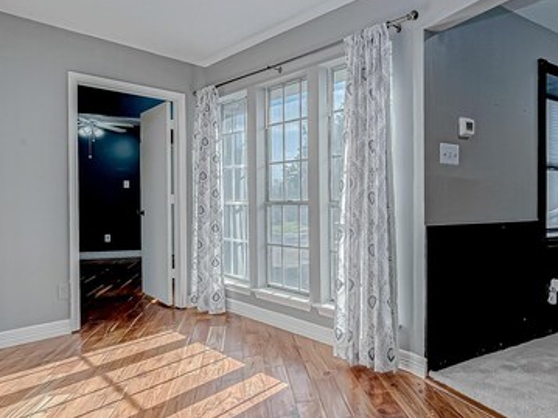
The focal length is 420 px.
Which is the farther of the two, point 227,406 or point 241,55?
point 241,55

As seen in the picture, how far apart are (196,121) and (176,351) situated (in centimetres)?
214

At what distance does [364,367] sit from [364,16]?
2.36 metres

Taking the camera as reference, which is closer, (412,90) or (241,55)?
(412,90)

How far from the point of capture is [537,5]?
260cm

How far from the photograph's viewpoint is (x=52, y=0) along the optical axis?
3.28 metres

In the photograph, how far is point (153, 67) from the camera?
4.34m

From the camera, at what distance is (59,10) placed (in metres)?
3.45

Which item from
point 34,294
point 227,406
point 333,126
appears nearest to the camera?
point 227,406

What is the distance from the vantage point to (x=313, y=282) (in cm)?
339

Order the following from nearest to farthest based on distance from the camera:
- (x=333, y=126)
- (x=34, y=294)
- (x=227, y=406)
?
(x=227, y=406), (x=333, y=126), (x=34, y=294)

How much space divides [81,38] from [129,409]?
120 inches

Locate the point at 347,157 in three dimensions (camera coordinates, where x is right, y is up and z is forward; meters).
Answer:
(0.48, 0.35, 2.80)

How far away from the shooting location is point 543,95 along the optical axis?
2.94 m

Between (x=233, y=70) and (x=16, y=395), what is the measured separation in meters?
2.86

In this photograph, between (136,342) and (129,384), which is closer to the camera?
(129,384)

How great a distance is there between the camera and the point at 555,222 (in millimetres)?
3552

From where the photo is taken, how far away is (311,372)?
279 cm

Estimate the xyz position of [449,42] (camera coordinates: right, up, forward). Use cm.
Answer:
(110, 108, 247)

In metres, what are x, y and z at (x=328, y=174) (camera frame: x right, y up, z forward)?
(0.41, 0.28, 3.32)

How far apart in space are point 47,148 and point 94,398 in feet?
6.98

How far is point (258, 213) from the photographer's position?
3959 millimetres

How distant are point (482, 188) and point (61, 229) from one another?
3.40 m
